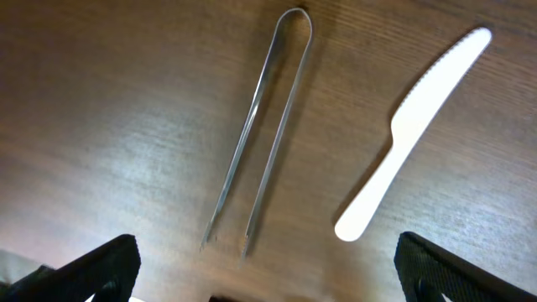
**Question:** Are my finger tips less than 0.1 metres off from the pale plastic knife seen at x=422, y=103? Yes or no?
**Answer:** no

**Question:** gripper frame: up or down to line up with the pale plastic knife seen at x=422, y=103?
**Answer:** up

